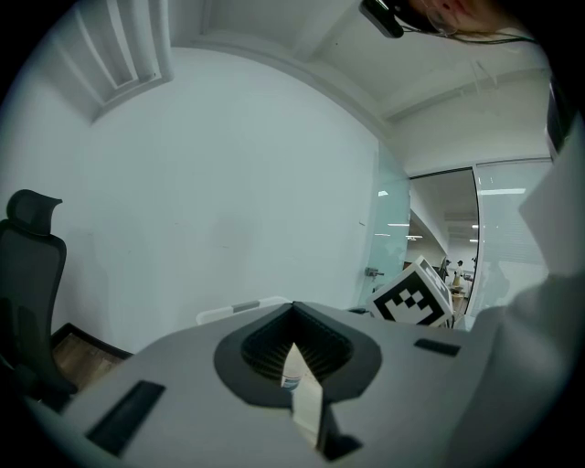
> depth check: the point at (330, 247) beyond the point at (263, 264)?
Yes.
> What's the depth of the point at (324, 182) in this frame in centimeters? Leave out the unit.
98.1
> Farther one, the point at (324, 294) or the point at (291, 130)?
point at (324, 294)
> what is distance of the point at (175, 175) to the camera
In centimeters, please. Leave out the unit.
57.3
